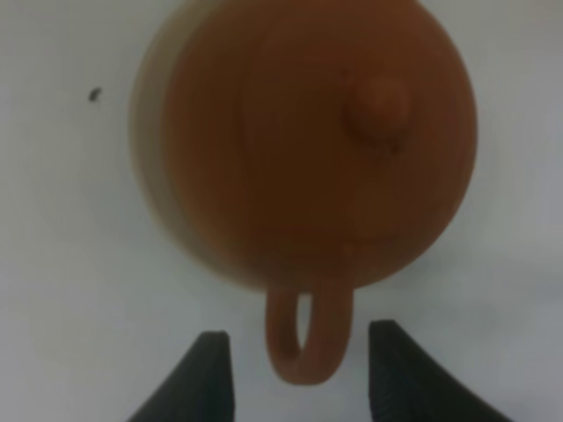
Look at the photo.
Input: camera to pixel (62,350) distance pls
[1] 2.5 in
[2] 6.7 in
[3] 4.1 in
Output: [2] 6.7 in
Input: Find which of pixel (557,62) and pixel (38,355) lies farther from the camera.
[1] pixel (38,355)
[2] pixel (557,62)
Output: [2] pixel (557,62)
Input: How far is pixel (346,389) from me, looking through this camera?
[1] 7.8 in
[2] 65.5 in
[3] 32.1 in
[4] 15.8 in
Output: [1] 7.8 in
Input: Is it pixel (181,259) or pixel (559,124) that's closer to the camera?
[1] pixel (559,124)
[2] pixel (181,259)
Output: [2] pixel (181,259)
Input: Distance between pixel (559,124) and pixel (181,259) please
[1] 22.2 in
[2] 14.6 in
[3] 6.3 in
[4] 9.6 in
Output: [3] 6.3 in
Input: I want to know how far pixel (419,338) is from the camera.
[1] 4.2 in
[2] 8.0 in
Output: [2] 8.0 in
Input: how far is pixel (419,338) from pixel (62,350) in real life
[1] 5.0 in
[2] 7.8 in
[3] 2.1 in
[4] 3.2 in
Output: [1] 5.0 in
